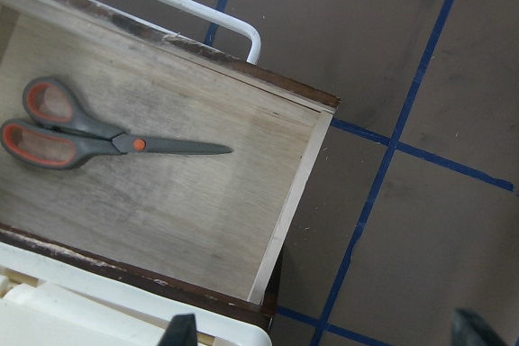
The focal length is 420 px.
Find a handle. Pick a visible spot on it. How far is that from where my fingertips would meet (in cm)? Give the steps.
Where the fingertips would meet: pixel (321, 321), depth ≈ 16.0 cm
Handle: pixel (47, 149), depth ≈ 37.5 cm
Forward = object depth - fingertip depth = 37.5 - 16.0 = 21.5 cm
Right of the fingertips ≈ -23.0 cm
Down from the fingertips ≈ -7.7 cm
Total distance = √(forward² + right² + down²) = √(21.5² + (-23.0)² + (-7.7)²) = 32.4 cm
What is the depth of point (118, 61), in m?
0.377
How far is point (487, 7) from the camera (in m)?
0.478
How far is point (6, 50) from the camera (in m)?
0.374
